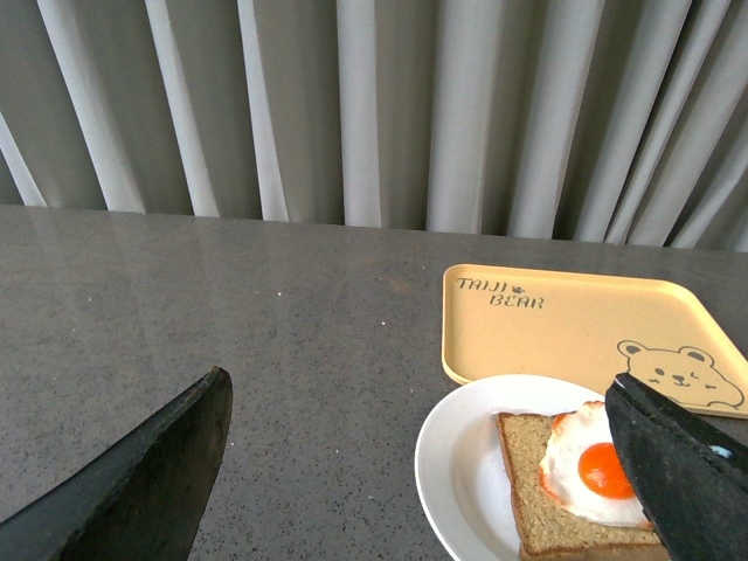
Looking down the gripper's axis, the fingertips are behind the plate near (462, 469) by 0.159 meters.
Along its own axes, the gripper should go toward the plate near (462, 469) by 0.059 meters to the right and 0.227 meters down.
